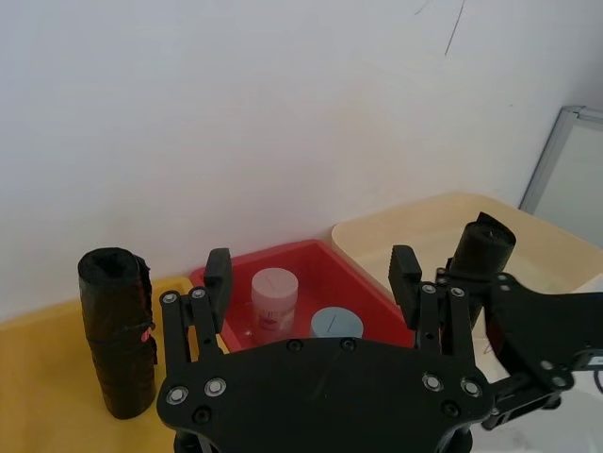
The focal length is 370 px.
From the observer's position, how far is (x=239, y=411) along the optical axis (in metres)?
0.100

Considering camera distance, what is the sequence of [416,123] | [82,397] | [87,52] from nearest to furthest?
[87,52]
[82,397]
[416,123]

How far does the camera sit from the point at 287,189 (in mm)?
454

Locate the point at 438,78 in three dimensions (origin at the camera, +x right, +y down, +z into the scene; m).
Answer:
(0.200, -0.215, 0.534)

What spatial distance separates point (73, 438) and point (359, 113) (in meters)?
0.456

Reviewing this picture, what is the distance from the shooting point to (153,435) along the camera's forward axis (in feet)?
1.095

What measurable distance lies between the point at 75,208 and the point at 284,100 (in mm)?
228

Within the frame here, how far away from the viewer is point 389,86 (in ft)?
1.593

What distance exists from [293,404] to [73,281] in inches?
12.67

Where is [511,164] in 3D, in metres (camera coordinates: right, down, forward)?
(0.451, -0.135, 0.789)

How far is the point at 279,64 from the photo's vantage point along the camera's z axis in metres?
0.379

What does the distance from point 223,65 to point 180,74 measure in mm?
43

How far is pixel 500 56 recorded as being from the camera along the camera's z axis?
1.930ft

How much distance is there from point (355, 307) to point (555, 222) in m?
0.618

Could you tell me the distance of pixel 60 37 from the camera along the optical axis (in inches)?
10.40

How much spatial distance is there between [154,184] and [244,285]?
0.561 feet

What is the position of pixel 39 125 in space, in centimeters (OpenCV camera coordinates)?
(-19.7, -7.7, 27.6)

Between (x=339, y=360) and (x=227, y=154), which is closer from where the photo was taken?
(x=339, y=360)

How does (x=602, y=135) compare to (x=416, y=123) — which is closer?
(x=416, y=123)

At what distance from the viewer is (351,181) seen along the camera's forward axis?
0.522 m

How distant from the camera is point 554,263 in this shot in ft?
2.087

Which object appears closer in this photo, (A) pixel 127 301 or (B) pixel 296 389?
(B) pixel 296 389

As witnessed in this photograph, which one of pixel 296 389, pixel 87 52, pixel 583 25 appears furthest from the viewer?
pixel 583 25
